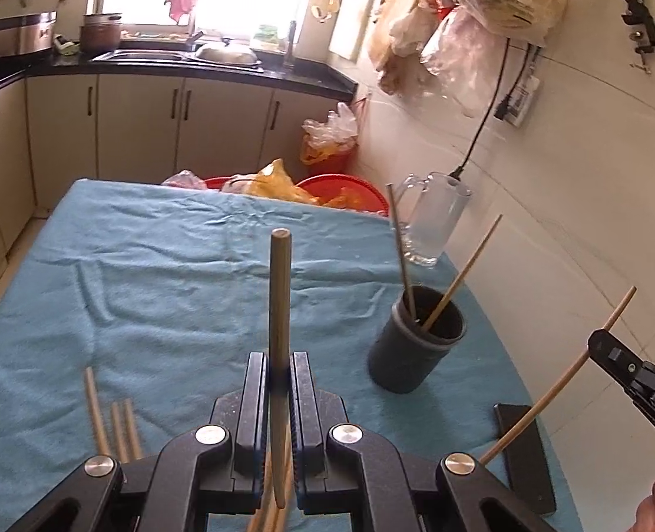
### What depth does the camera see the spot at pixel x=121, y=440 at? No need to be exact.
~25 cm

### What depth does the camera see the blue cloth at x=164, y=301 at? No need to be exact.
~39 cm

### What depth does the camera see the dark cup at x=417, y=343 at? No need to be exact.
~35 cm

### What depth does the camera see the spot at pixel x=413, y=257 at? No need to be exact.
~64 cm

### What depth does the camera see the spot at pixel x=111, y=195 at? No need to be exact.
~52 cm

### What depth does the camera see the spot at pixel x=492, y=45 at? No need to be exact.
~63 cm

